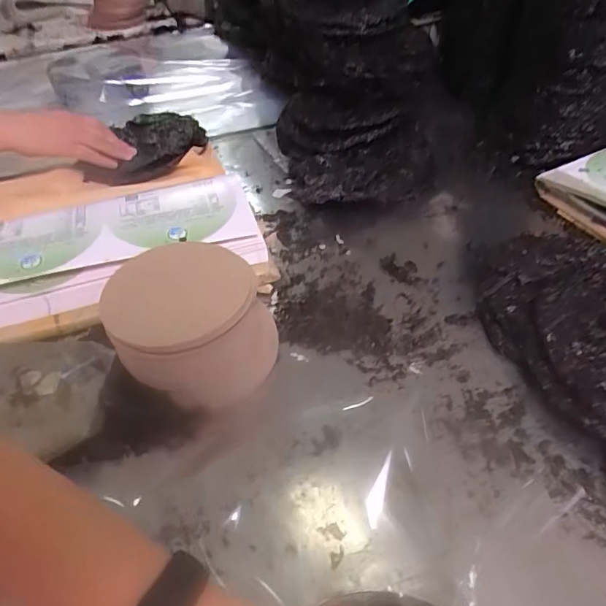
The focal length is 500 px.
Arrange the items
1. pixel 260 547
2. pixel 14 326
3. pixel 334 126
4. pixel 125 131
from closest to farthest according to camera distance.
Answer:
pixel 260 547
pixel 14 326
pixel 334 126
pixel 125 131

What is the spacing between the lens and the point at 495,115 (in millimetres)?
761

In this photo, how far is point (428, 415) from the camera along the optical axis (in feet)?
1.53

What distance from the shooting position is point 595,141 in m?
0.68

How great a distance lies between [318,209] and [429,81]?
27.4cm

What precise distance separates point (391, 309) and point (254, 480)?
242 mm

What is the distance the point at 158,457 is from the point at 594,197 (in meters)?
0.59

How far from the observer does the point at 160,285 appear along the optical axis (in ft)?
1.55

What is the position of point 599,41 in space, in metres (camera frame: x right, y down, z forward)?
(0.371, -0.327, 0.622)

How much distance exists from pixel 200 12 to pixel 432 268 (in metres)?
1.12

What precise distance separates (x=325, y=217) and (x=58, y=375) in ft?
1.25

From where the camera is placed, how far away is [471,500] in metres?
0.41

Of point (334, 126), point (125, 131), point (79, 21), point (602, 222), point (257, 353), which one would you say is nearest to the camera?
point (257, 353)

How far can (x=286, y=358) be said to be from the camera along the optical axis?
0.53 m

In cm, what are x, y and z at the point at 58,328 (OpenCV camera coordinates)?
(-26.2, 2.8, 53.3)

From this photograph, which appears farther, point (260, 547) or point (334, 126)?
point (334, 126)

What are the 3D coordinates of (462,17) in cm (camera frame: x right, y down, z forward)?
(27.4, -49.1, 85.5)

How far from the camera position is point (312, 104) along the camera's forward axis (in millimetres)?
792

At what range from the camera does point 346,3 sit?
29.22 inches

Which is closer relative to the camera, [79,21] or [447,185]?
[447,185]

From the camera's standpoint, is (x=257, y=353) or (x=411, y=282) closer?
(x=257, y=353)

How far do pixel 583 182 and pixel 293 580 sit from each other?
57.2 centimetres

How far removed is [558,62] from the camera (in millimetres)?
662
